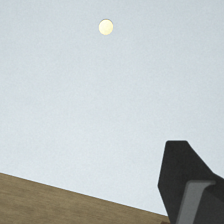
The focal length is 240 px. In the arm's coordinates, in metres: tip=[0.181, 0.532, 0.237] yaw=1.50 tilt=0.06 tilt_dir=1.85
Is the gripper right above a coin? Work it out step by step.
Coin: at (105, 27)
Where the gripper would land: (72, 47)
Offset right in the picture ≈ 0.049 m
Offset up in the picture ≈ 0.029 m
Picture right, in the arm's axes = (cos(yaw), sin(yaw)) = (cos(1.50), sin(1.50)) = (0.071, 0.997)
Picture up, in the arm's axes = (-sin(yaw), cos(yaw)) = (-0.997, 0.071)
Move = offset right * picture right + offset up * picture up = 0.049 * (0.071, 0.997) + 0.029 * (-0.997, 0.071) = (-0.025, 0.051) m
New position = tip + move = (0.181, 0.532) + (-0.025, 0.051) = (0.156, 0.583) m
Distance to move = sqrt((-0.025)^2 + 0.051^2) = 0.057 m
Lined up (within 0.02 m)? 0.057 >= 0.02, so no
